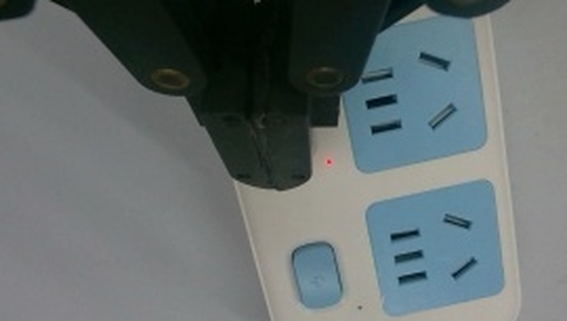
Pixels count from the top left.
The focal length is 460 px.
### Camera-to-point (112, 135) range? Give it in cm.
14.3cm

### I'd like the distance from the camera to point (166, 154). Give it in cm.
14.4cm

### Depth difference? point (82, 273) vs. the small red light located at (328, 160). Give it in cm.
3.9cm

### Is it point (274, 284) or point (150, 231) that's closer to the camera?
Point (274, 284)

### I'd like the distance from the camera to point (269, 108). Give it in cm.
7.7cm

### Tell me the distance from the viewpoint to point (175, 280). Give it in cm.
15.3cm

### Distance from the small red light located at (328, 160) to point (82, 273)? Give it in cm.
9.4cm

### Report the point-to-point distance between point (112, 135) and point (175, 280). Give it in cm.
5.1cm

